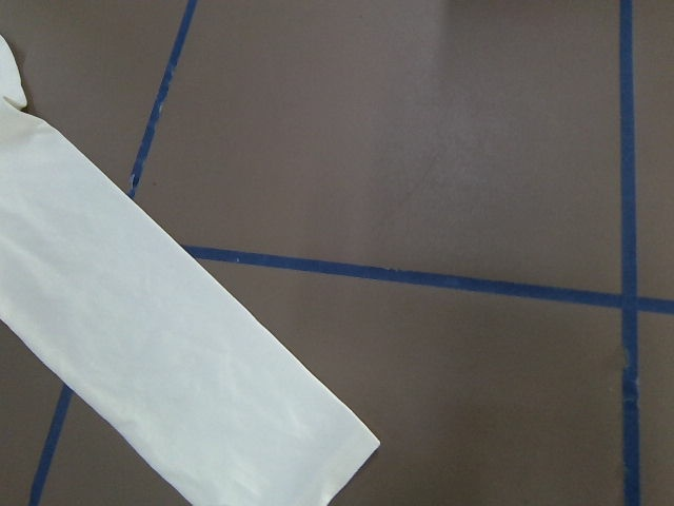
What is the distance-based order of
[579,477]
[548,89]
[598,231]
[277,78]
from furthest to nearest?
[277,78] → [548,89] → [598,231] → [579,477]

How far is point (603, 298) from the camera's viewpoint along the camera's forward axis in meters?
0.340

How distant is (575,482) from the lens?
0.309 meters

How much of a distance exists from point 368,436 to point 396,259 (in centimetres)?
12.9

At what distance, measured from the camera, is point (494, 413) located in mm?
329

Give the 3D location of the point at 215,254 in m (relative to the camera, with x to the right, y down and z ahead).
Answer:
(-0.100, 0.003, 0.397)

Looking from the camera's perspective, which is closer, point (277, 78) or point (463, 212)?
point (463, 212)

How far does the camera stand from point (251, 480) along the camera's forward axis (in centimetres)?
33.8

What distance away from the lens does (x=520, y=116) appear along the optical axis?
0.393m

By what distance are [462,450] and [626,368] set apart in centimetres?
12.2

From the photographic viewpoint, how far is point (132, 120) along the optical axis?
45.2 centimetres

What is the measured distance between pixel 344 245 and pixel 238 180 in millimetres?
111

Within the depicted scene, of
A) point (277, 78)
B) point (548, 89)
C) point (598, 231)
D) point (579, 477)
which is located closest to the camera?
point (579, 477)

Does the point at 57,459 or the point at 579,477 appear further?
the point at 57,459

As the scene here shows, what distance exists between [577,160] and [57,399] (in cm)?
44.3

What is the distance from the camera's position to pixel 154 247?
0.407m

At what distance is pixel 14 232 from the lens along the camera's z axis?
1.416ft

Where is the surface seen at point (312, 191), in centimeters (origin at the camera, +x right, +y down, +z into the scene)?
(-2.1, -5.0, 40.1)

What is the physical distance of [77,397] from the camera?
0.376m

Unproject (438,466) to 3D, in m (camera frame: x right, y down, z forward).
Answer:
(0.067, 0.143, 0.324)

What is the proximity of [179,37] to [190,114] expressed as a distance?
9.1 cm

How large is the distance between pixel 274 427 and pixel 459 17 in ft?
1.233
